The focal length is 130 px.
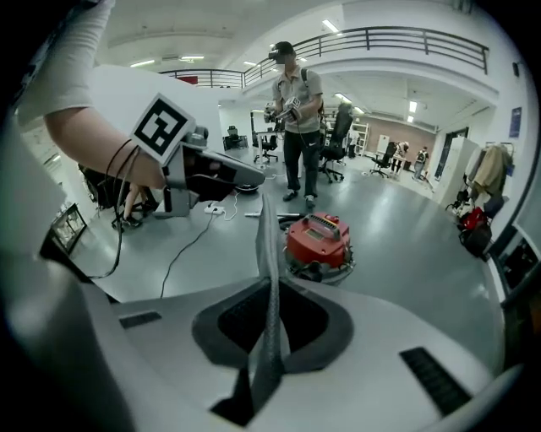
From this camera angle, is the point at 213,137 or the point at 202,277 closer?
the point at 202,277

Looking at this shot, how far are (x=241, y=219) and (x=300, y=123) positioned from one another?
1.08 meters

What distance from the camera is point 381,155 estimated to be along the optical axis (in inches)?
132.35

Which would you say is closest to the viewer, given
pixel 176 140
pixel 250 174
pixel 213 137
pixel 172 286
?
pixel 176 140

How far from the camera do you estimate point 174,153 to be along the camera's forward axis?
4.75 inches

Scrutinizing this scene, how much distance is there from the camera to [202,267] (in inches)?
30.96

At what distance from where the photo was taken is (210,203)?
141.2 centimetres

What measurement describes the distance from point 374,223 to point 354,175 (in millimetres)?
1658

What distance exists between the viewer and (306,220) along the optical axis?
49.4 cm

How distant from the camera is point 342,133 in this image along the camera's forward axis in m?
1.58

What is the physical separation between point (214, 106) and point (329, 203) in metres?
4.46

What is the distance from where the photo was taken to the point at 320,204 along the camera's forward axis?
4.661ft

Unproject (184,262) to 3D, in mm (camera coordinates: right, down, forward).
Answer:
(-684, 376, 807)

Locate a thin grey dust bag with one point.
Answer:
[266,244]

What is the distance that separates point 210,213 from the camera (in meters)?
1.32

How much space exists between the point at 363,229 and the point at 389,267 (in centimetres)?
43.3

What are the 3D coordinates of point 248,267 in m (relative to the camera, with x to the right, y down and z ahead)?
(-0.175, 0.366, 0.801)

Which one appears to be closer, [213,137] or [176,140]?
[176,140]
